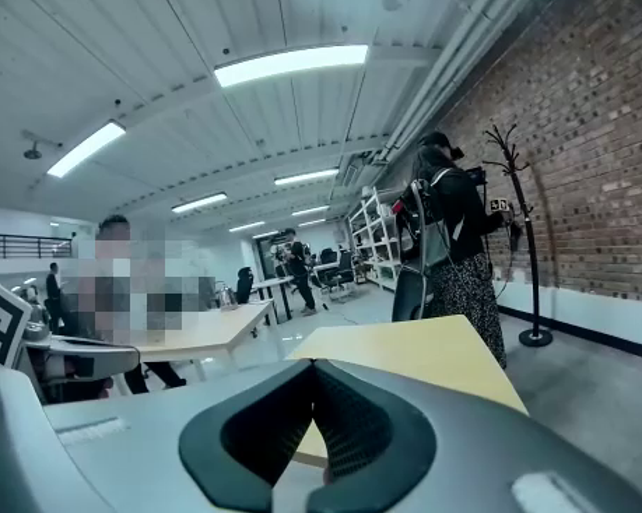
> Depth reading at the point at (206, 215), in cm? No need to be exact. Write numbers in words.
four hundred seventy-one centimetres
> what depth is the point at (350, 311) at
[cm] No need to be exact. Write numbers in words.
three hundred fifty centimetres
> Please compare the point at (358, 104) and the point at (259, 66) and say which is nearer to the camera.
the point at (259, 66)
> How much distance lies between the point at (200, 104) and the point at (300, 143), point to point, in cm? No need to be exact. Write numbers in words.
one hundred seventy-two centimetres
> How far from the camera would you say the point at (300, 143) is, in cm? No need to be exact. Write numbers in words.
three hundred twenty centimetres
